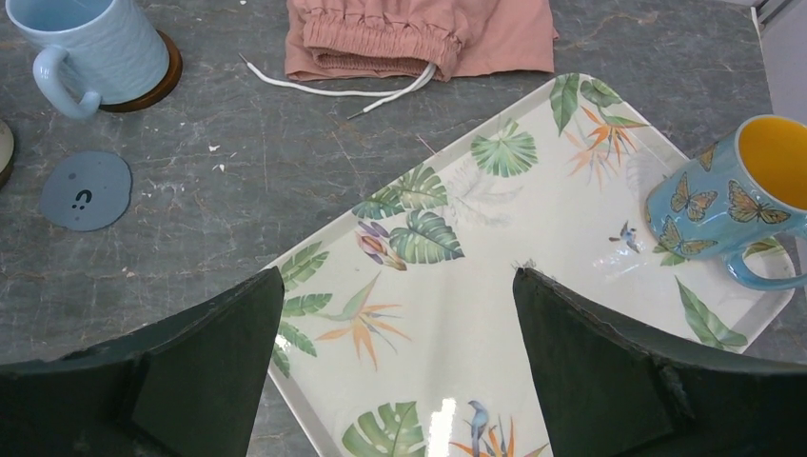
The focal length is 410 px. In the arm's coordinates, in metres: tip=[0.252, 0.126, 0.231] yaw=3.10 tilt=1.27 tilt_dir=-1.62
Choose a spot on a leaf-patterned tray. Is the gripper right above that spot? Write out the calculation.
Leaf-patterned tray: pixel (399, 371)
Going straight down, the gripper lands at: (389, 345)
Offset right in the picture: about 0.009 m
Offset up in the picture: about -0.022 m
Picture right, in the arm's axes = (cos(yaw), sin(yaw)) = (cos(3.10), sin(3.10)) = (-0.999, 0.042)
Picture up, in the arm's axes = (-sin(yaw), cos(yaw)) = (-0.042, -0.999)
Move = offset right * picture right + offset up * picture up = 0.009 * (-0.999, 0.042) + (-0.022) * (-0.042, -0.999) = (-0.008, 0.022) m
Goal = tip + move = (0.252, 0.126) + (-0.008, 0.022) = (0.244, 0.148) m
Length of the move = sqrt((-0.008)^2 + 0.022^2) = 0.023 m
Lined up (within 0.02 m)? 0.023 >= 0.02, so no
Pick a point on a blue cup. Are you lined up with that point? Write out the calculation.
Blue cup: pixel (102, 59)
Going straight down, the gripper lands at: (389, 345)
Offset right in the picture: about -0.263 m
Offset up in the picture: about 0.238 m
Picture right, in the arm's axes = (cos(yaw), sin(yaw)) = (cos(3.10), sin(3.10)) = (-0.999, 0.042)
Picture up, in the arm's axes = (-sin(yaw), cos(yaw)) = (-0.042, -0.999)
Move = offset right * picture right + offset up * picture up = -0.263 * (-0.999, 0.042) + 0.238 * (-0.042, -0.999) = (0.253, -0.249) m
Goal = tip + move = (0.252, 0.126) + (0.253, -0.249) = (0.505, -0.123) m
Length of the move = sqrt(0.253^2 + (-0.249)^2) = 0.355 m
Lined up (within 0.02 m)? 0.355 >= 0.02, so no
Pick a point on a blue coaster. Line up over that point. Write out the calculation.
Blue coaster: pixel (88, 185)
Going straight down, the gripper lands at: (389, 345)
Offset right in the picture: about -0.293 m
Offset up in the picture: about 0.146 m
Picture right, in the arm's axes = (cos(yaw), sin(yaw)) = (cos(3.10), sin(3.10)) = (-0.999, 0.042)
Picture up, in the arm's axes = (-sin(yaw), cos(yaw)) = (-0.042, -0.999)
Move = offset right * picture right + offset up * picture up = -0.293 * (-0.999, 0.042) + 0.146 * (-0.042, -0.999) = (0.287, -0.158) m
Goal = tip + move = (0.252, 0.126) + (0.287, -0.158) = (0.539, -0.032) m
Length of the move = sqrt(0.287^2 + (-0.158)^2) = 0.328 m
Already lined up (within 0.02 m)? 0.328 >= 0.02, so no
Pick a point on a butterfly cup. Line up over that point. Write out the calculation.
Butterfly cup: pixel (730, 202)
Going straight down, the gripper lands at: (389, 345)
Offset right in the picture: about 0.258 m
Offset up in the picture: about 0.097 m
Picture right, in the arm's axes = (cos(yaw), sin(yaw)) = (cos(3.10), sin(3.10)) = (-0.999, 0.042)
Picture up, in the arm's axes = (-sin(yaw), cos(yaw)) = (-0.042, -0.999)
Move = offset right * picture right + offset up * picture up = 0.258 * (-0.999, 0.042) + 0.097 * (-0.042, -0.999) = (-0.262, -0.086) m
Goal = tip + move = (0.252, 0.126) + (-0.262, -0.086) = (-0.010, 0.040) m
Length of the move = sqrt((-0.262)^2 + (-0.086)^2) = 0.276 m
Already lined up (within 0.02 m)? 0.276 >= 0.02, so no
